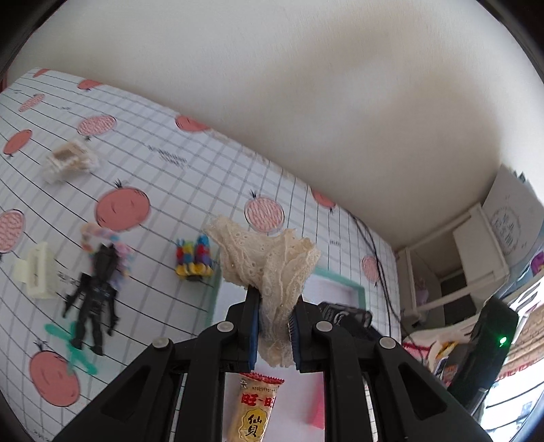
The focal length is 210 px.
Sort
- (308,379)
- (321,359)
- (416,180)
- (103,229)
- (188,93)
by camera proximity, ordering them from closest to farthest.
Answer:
(321,359), (103,229), (308,379), (188,93), (416,180)

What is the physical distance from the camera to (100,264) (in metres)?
0.138

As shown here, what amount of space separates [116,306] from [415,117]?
21.09 inches

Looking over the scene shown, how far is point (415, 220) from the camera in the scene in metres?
0.478

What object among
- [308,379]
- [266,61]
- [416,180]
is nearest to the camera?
[308,379]

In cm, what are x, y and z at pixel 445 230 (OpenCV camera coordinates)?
(49.4, -1.1, 44.1)

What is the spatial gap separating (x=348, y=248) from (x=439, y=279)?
0.616 meters

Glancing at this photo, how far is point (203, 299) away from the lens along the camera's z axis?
0.683 feet

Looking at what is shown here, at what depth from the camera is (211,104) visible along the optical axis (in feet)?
1.141

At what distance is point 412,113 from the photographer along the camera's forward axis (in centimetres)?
27.9

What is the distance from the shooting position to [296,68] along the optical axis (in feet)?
0.897

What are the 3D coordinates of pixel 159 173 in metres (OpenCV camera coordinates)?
(-0.149, -0.082, 0.244)

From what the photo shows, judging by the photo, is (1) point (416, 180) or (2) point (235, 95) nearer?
(2) point (235, 95)

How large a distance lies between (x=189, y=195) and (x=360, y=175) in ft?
1.171

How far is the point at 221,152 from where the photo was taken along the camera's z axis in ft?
1.045

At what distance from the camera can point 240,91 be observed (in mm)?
323

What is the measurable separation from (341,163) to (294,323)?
0.400 meters

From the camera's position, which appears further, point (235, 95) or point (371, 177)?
point (371, 177)

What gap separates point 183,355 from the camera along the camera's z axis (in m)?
0.064

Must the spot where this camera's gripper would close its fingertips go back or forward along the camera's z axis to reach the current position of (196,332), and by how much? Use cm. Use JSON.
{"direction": "forward", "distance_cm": 5.8}

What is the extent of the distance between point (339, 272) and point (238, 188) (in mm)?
214

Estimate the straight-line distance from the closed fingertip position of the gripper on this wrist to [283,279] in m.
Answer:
0.029

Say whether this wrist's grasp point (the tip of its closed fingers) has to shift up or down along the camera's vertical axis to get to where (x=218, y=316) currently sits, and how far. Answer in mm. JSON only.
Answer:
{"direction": "down", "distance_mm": 51}

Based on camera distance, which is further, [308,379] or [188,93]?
[188,93]

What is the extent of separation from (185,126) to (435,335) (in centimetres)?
64.1

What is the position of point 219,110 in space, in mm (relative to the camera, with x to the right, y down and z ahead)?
(-102, -248, 357)

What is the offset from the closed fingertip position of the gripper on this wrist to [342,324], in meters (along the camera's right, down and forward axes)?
(0.071, 0.055, 0.057)
